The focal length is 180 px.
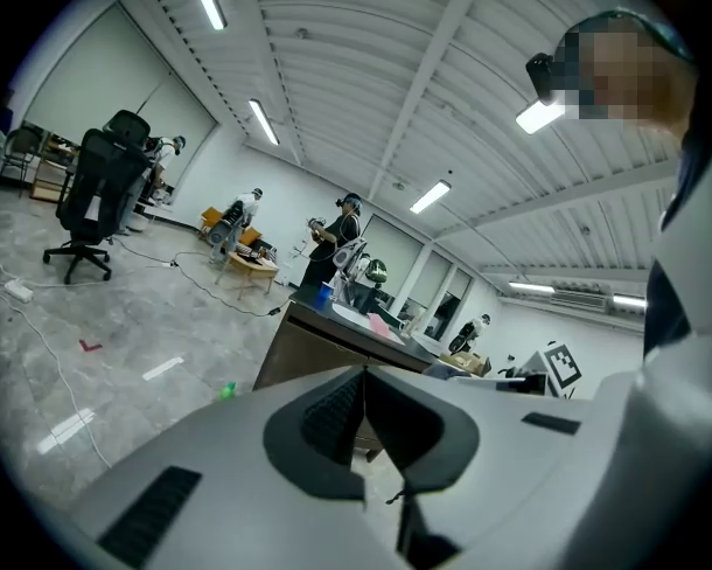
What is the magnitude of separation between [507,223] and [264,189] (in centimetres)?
516.5

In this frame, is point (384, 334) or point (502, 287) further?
point (502, 287)

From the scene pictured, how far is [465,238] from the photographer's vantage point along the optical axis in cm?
357.1

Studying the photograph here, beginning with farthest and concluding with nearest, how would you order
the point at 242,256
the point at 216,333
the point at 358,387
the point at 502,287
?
the point at 502,287
the point at 242,256
the point at 216,333
the point at 358,387

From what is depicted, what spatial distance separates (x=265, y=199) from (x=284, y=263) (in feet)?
5.713

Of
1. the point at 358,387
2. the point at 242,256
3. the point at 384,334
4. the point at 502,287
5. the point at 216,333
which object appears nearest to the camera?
the point at 358,387

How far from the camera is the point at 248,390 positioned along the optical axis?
0.924 meters

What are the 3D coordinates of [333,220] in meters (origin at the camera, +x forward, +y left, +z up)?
(4.050, 0.545, 1.546)

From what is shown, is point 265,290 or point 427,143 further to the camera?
point 265,290

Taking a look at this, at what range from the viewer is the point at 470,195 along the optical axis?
228.2 centimetres

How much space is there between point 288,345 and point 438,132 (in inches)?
99.75

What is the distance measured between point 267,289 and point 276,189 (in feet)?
8.451

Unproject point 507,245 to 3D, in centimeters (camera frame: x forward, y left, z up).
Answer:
(281.4, -298.3, 76.7)

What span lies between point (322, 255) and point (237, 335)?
1.088 meters

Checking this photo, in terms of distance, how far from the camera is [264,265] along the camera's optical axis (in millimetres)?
2398

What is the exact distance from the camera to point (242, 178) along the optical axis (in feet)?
11.986

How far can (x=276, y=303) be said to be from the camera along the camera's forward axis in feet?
8.545

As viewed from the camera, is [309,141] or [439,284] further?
[439,284]

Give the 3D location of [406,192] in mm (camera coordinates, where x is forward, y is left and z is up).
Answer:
(3178, -999, 1837)

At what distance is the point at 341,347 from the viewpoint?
693 millimetres

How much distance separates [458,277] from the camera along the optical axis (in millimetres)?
4541

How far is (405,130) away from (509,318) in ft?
17.273

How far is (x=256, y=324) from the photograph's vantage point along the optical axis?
1.734 m
